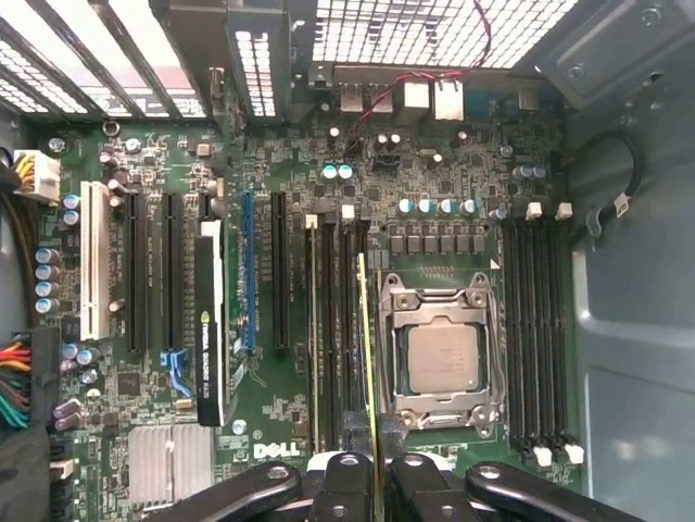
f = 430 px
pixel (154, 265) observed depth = 247 mm
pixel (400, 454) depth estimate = 128 mm
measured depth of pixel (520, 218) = 263 mm
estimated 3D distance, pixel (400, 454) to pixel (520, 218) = 184 mm
